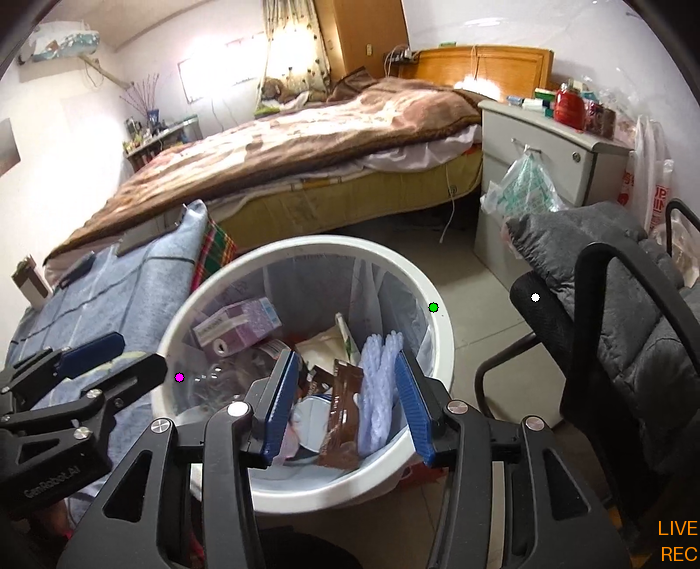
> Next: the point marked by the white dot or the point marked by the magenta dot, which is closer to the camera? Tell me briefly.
The point marked by the magenta dot, I think.
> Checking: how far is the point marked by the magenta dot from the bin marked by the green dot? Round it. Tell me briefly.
About 9 in.
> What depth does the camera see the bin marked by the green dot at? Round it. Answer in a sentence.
It's about 7 in away.
